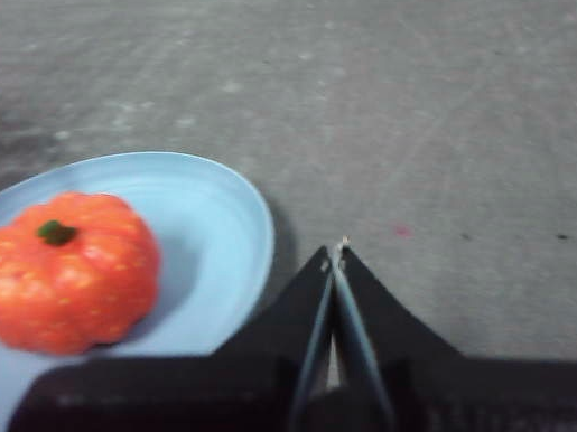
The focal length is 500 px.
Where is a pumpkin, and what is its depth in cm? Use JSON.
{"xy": [67, 270], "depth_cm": 22.1}
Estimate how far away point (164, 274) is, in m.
0.285
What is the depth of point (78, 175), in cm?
33.6
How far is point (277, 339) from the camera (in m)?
0.083
